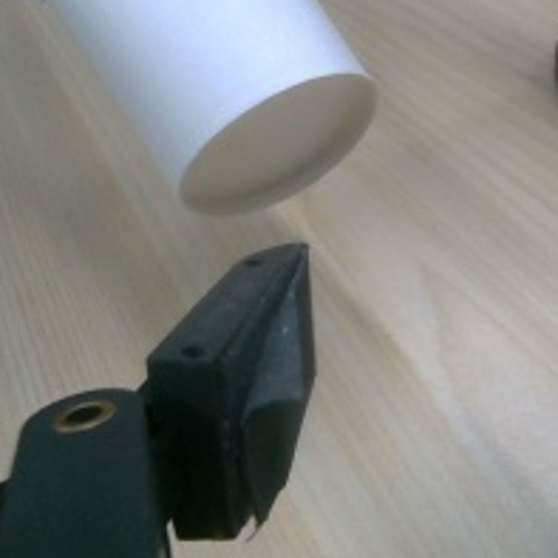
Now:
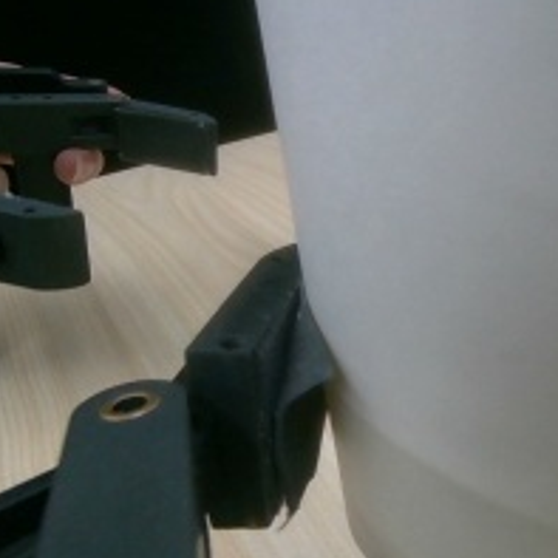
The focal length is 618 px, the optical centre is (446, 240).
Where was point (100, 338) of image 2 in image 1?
[37, 88]
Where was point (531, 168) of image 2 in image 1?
out of view
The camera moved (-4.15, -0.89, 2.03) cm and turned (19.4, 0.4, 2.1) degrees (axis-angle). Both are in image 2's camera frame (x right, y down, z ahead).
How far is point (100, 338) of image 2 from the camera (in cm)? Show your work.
Match in image 1: (37, 88)
Lens distortion: small
Without the rotation = (37, 88) rotated by (-19.4, -0.4, -2.1) degrees = (38, 315)
Shift in x = 38 - 100 = -62 px
Pixels from centre = 38 - 446 = -408 px
Depth = (focal length * move right - pixels from centre * move ahead) / shift = (618 * (-4.15) - (-408) * 2.03) / (-62) = (-2564.7 - (-828.24)) / (-62) = -1736.46 / (-62) = 28.0 cm
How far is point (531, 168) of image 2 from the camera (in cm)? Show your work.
Match in image 1: out of view, so can't triangulate
Estimated depth ≈ 5.1 cm
